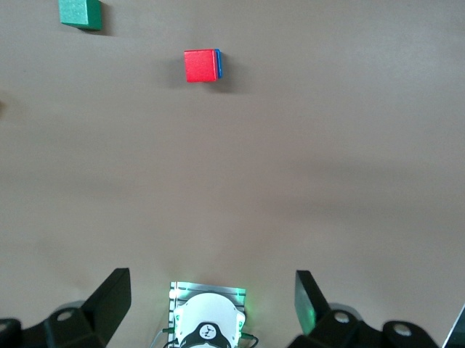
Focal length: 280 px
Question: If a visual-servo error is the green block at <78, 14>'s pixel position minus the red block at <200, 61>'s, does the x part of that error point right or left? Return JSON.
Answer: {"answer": "left"}

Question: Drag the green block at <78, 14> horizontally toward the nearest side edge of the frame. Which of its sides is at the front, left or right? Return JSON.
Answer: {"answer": "left"}

